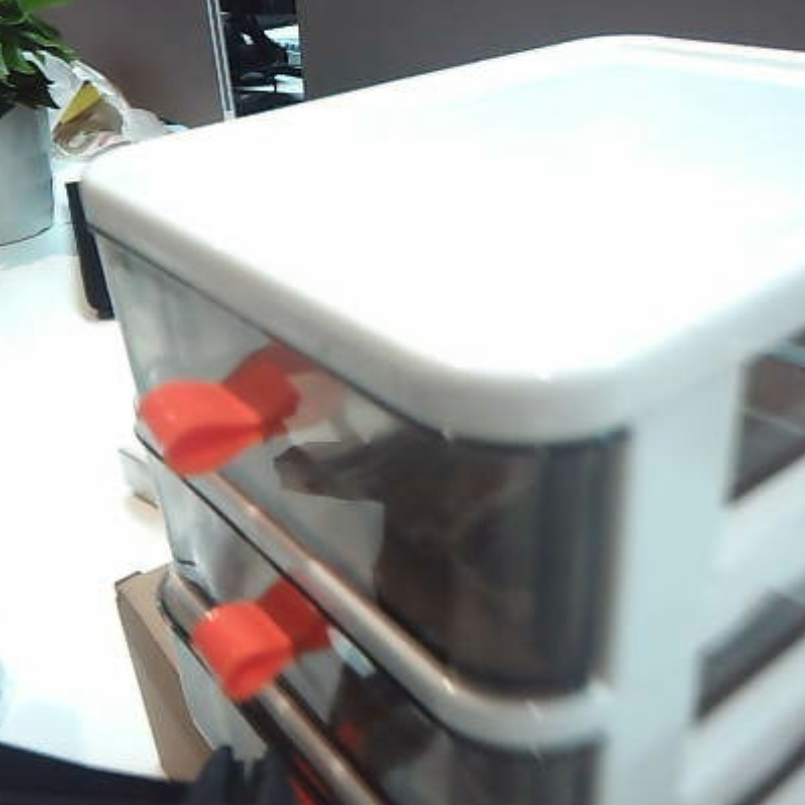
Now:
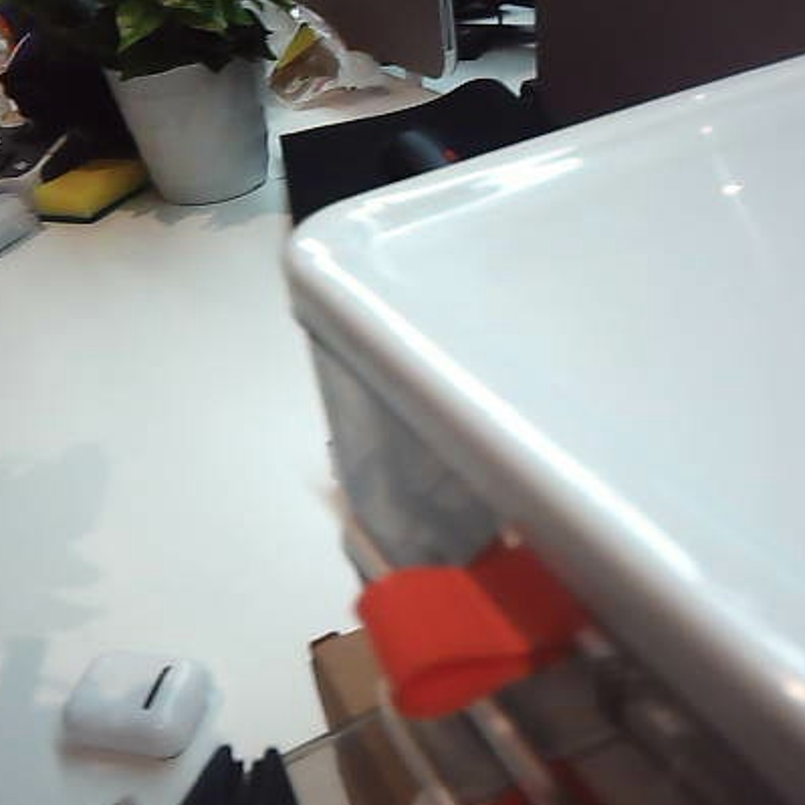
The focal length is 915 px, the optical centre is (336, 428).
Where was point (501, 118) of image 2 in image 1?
hidden
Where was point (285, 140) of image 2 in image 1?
[70, 187]
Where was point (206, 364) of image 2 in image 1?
out of view
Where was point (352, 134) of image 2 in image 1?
hidden
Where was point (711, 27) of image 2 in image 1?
hidden
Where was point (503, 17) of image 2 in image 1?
[277, 85]
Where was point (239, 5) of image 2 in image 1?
[20, 55]
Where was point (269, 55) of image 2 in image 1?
[52, 104]
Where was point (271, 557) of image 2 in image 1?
[65, 557]
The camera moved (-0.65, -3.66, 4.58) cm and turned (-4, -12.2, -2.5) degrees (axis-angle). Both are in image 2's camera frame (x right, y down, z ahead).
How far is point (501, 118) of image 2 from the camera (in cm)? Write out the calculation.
Same point in image 1: hidden, so can't triangulate
Depth ~ 92.1 cm
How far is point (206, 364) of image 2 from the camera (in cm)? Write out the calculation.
Same point in image 1: out of view, so can't triangulate
Depth ~ 64.9 cm
